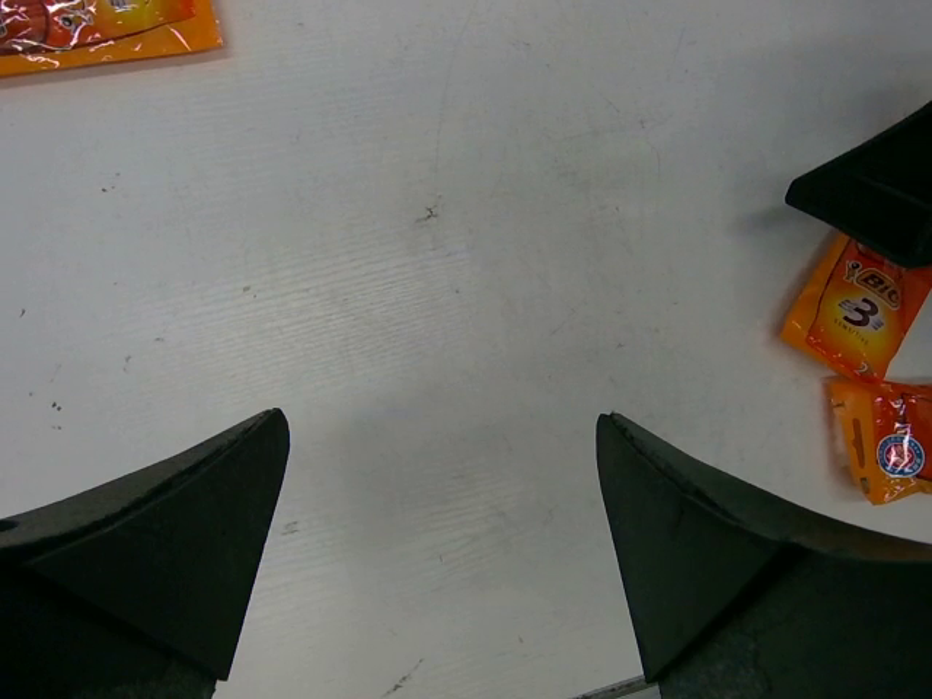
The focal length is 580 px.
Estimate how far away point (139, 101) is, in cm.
30.0
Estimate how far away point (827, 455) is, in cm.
34.7
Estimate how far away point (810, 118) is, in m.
0.349
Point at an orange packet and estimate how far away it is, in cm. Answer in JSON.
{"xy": [849, 319], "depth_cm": 33.0}
